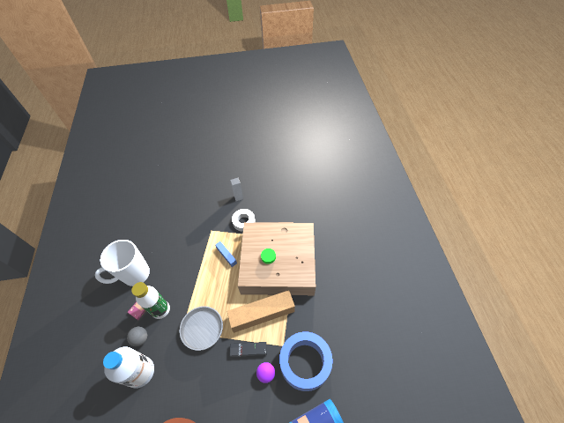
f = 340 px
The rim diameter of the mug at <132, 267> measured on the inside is 7.6 centimeters.
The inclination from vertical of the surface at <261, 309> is 90 deg.
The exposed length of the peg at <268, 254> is 1.3 centimeters.
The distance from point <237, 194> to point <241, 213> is 6.3 centimeters.
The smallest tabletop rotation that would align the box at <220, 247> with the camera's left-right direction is 50 deg.
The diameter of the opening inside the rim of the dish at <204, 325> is 9.5 centimeters.
